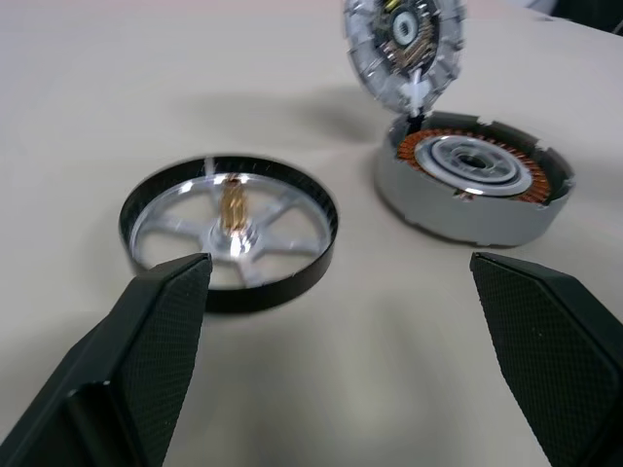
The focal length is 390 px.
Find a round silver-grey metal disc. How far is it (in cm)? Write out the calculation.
Pixel: (474, 165)
Edges: (417, 147), (530, 184)
Apparent size = √((530 - 417)² + (184 - 147)²) = 119 px
Physical size ≈ 5.8 cm
Depth = focal length × physical size / apparent size = 390 × 5.8 / 119 = 19.0 cm
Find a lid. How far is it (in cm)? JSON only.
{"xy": [405, 41], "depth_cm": 21.5}
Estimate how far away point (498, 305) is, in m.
0.090
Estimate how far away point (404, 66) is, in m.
0.215
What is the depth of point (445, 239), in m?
0.184
